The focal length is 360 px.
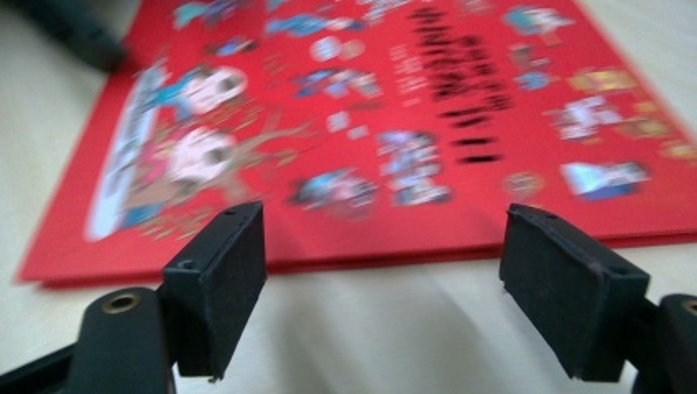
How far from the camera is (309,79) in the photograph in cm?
15.8

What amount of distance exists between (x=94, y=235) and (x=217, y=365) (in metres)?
0.064

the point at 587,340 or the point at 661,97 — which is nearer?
the point at 587,340

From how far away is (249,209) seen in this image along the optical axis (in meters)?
0.082

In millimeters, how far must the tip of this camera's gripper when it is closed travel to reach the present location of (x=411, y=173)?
19

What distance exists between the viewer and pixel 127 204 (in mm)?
108

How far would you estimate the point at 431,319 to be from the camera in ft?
0.376

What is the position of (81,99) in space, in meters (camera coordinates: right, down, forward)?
(-0.127, -0.046, 0.168)

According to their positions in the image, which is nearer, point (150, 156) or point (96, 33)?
point (150, 156)

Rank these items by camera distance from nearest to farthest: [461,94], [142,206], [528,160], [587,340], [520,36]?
1. [587,340]
2. [142,206]
3. [528,160]
4. [461,94]
5. [520,36]

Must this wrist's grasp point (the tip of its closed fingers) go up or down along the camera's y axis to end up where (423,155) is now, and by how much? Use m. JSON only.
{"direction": "up", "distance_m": 0.021}

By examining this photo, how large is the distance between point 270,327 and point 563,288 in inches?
3.28

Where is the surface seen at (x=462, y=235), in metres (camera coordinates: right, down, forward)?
(0.036, 0.012, 0.113)

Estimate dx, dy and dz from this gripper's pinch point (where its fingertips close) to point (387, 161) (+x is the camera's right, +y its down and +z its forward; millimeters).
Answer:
(4, -18, 7)

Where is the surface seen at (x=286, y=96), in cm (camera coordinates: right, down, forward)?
(-2.6, -4.3, 15.2)

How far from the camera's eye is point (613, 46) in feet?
0.581

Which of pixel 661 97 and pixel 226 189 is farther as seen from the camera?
pixel 661 97

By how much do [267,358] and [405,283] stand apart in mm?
50

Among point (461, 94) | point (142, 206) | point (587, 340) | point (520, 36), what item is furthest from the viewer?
point (520, 36)

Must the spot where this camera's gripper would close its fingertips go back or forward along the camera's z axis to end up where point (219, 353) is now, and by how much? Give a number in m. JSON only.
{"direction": "back", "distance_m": 0.048}

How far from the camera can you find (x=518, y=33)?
0.596ft

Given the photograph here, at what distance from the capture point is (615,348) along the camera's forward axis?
0.207ft

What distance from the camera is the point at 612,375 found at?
0.065m

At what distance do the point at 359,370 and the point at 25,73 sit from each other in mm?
214

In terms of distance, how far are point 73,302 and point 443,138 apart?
132 mm

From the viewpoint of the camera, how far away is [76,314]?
0.350 feet

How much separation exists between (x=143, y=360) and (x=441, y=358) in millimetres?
87
